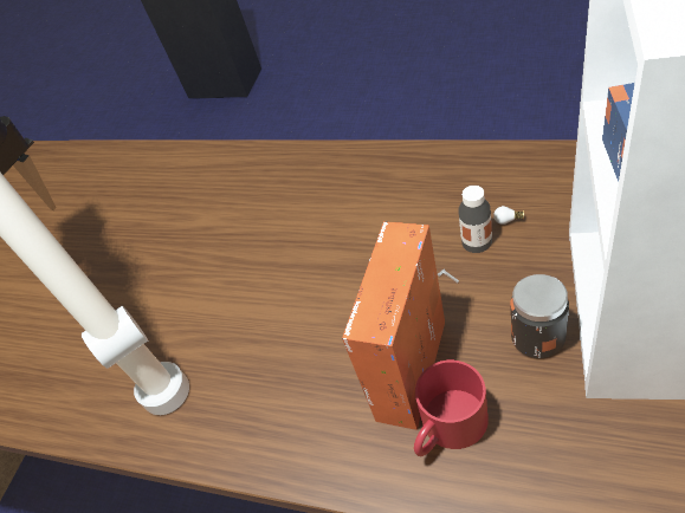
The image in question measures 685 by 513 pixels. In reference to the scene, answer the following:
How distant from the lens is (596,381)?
762 mm

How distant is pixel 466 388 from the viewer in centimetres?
82.3

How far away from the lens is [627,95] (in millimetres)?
656

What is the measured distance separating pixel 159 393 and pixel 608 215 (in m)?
0.63

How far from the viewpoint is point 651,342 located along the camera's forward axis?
0.69m

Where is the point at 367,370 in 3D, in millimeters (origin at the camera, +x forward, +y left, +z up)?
(725, -28, -130)

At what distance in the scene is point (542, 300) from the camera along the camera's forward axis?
78.3 centimetres

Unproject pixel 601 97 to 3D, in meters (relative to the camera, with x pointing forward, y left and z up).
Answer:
(0.761, -0.301, 0.184)

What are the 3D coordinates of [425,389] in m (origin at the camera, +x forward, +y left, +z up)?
(0.803, -0.104, -0.168)

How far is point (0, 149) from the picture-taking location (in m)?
0.89

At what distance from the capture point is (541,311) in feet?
2.54

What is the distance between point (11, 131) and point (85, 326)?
0.32m

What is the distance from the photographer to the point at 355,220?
1079 mm

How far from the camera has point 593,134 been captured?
73.2 cm
